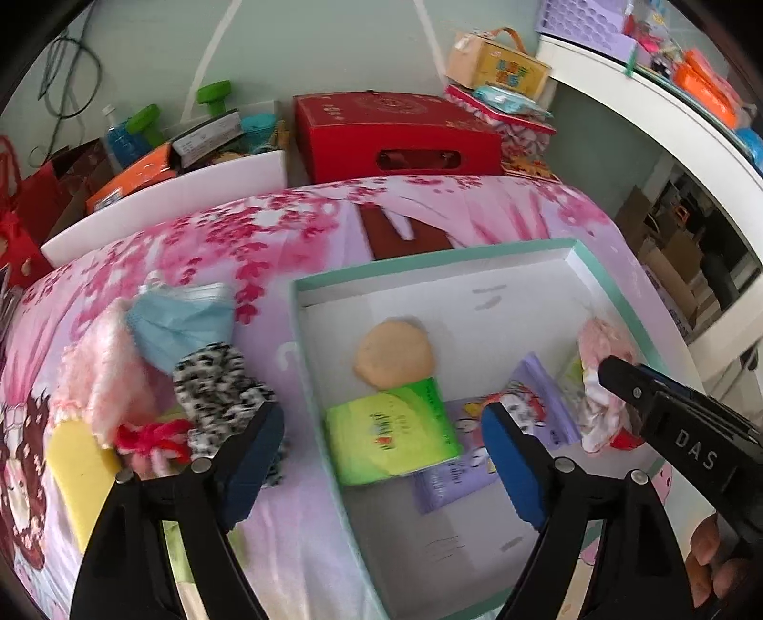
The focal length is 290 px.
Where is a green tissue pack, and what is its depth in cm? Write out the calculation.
Location: (398, 431)
Endpoints: (331, 452), (447, 416)
Size in the image = sqrt((447 - 331)**2 + (452 - 416)**2) = 121 px
Actual size ~ 6.1 cm
Distance from the camera = focal length * actual size / size in the image = 290 * 6.1 / 121 = 14.6 cm
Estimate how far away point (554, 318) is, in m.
0.226
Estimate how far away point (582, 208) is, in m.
0.347
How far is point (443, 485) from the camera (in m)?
0.144
